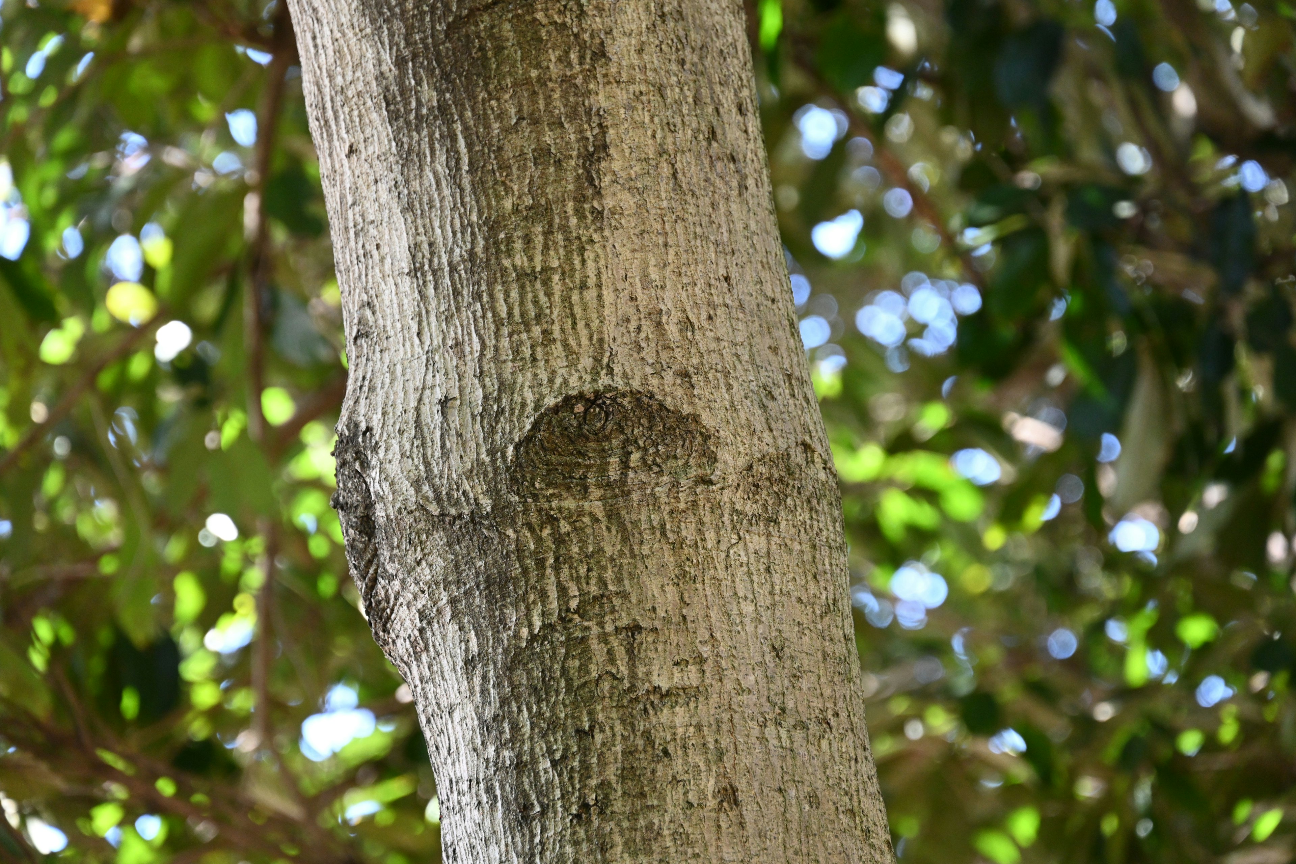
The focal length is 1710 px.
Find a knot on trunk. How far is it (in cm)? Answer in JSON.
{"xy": [608, 447], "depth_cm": 73.3}
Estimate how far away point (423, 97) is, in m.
0.759
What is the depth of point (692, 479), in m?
0.734
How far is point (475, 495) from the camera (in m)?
0.733
